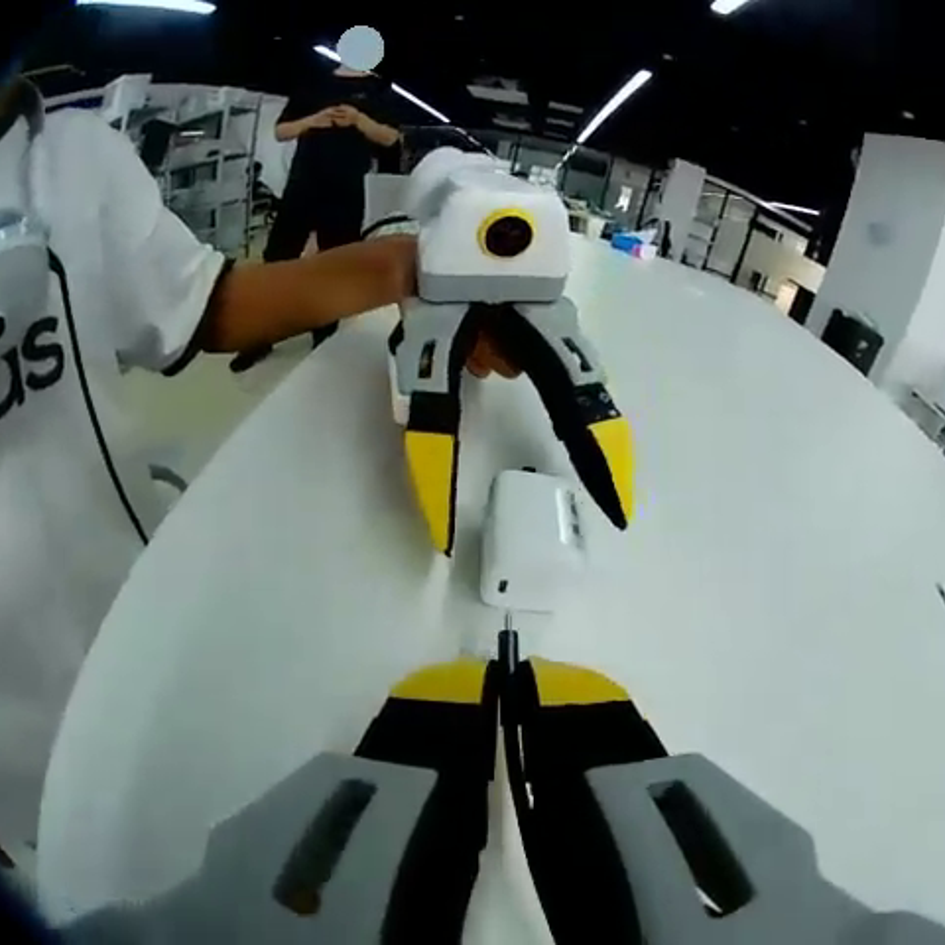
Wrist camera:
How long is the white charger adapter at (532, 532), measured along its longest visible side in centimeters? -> 5.5 centimeters.
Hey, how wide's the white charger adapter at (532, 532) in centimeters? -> 3.8 centimeters.
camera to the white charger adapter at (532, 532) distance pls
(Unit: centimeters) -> 14.7 centimeters.
